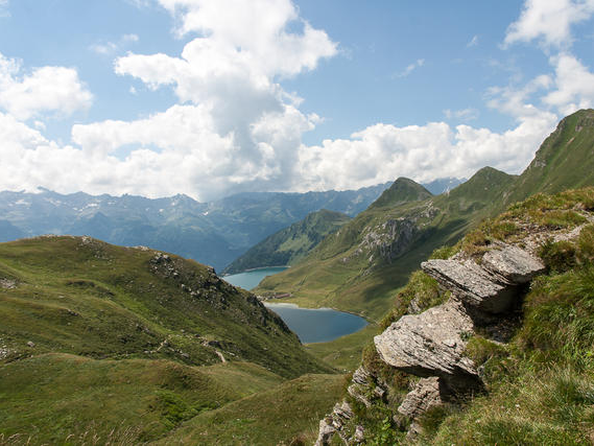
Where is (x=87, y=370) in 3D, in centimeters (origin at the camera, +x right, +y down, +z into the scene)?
(-3496, 2469, 4948)

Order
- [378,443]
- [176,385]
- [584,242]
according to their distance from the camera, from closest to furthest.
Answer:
[584,242]
[378,443]
[176,385]

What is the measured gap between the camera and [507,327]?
37.7 feet

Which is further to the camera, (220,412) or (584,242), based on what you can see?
(220,412)

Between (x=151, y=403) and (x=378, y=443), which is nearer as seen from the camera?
(x=378, y=443)

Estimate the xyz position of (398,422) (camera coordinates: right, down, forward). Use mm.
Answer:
(5014, 9800, 13868)

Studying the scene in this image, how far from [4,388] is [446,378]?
192 ft

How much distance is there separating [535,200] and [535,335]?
1068 cm

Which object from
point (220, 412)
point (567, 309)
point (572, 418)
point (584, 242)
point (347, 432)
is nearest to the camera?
point (572, 418)

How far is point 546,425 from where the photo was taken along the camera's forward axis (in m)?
5.16

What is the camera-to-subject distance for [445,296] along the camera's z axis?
15008 millimetres

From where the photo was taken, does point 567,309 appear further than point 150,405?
No

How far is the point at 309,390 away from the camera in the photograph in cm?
4125

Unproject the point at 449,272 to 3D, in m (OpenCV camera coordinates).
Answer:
(7.28, 2.34, 13.32)

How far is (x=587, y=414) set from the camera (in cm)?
485

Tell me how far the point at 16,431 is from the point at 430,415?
43.6 m

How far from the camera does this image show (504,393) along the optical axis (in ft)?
28.8

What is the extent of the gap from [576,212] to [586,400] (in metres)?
13.2

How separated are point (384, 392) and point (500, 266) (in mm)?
9502

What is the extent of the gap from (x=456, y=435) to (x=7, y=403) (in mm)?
54928

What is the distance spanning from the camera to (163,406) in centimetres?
4181

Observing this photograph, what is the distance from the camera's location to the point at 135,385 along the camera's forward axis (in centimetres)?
4671

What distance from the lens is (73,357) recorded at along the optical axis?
180 feet
